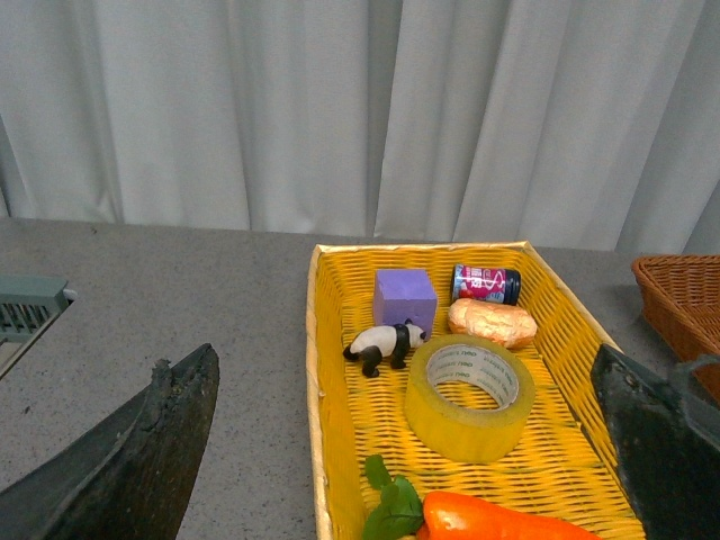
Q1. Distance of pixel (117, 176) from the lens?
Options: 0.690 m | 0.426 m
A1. 0.690 m

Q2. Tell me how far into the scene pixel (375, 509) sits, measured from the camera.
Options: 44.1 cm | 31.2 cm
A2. 31.2 cm

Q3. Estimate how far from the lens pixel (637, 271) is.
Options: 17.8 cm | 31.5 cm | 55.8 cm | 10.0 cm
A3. 55.8 cm

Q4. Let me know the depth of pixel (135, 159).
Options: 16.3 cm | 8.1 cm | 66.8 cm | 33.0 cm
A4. 66.8 cm

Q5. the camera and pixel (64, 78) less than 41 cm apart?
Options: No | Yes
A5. No

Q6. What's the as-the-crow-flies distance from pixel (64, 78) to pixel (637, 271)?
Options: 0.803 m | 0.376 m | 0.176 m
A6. 0.803 m

